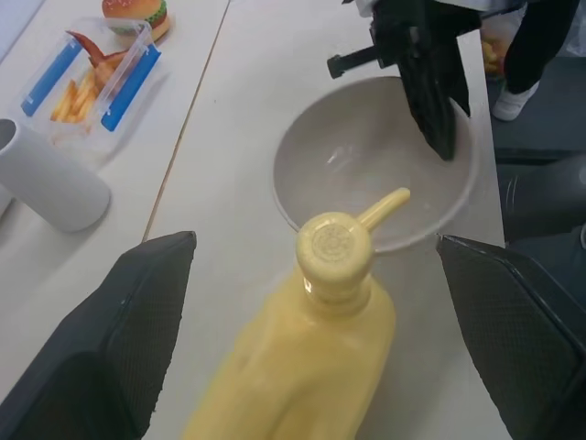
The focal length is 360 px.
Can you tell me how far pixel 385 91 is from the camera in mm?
251

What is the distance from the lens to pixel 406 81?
231mm

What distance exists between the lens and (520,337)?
66 millimetres

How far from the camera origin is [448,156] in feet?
0.763

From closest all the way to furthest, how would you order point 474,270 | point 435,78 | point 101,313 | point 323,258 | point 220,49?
point 101,313, point 474,270, point 323,258, point 435,78, point 220,49

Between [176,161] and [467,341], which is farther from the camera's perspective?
[176,161]

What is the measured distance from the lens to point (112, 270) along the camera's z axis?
72mm

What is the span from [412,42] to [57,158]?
362mm

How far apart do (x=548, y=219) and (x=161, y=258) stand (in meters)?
0.612

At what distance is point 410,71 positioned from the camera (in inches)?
8.82

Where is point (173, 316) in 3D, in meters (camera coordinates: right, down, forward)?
(-0.027, 0.022, 0.083)

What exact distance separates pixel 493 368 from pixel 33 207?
1.437 ft

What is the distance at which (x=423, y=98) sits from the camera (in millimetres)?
226

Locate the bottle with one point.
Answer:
(320, 368)

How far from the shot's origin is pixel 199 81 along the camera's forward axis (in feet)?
1.653

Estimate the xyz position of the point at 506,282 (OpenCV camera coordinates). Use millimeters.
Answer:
(42, 12, 71)

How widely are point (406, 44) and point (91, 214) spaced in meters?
0.367

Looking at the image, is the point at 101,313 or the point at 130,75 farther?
the point at 130,75
